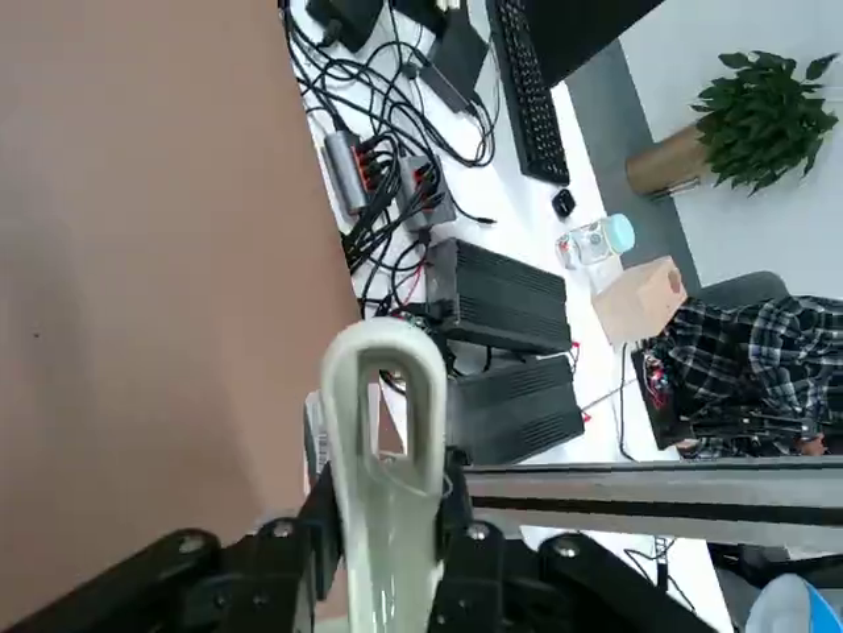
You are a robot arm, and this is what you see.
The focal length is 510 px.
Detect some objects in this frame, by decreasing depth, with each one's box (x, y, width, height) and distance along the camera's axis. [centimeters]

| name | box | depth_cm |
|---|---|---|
| green potted plant | [627, 51, 211, 144] | 245.5 |
| grey chair | [694, 272, 96, 37] | 153.9 |
| black keyboard | [487, 0, 82, 186] | 91.1 |
| wooden box | [593, 256, 95, 90] | 88.4 |
| clear plastic jar | [557, 214, 78, 56] | 83.3 |
| black power adapter | [419, 7, 70, 106] | 78.5 |
| black power supply box | [425, 239, 147, 116] | 64.3 |
| black power supply box | [447, 355, 138, 111] | 63.0 |

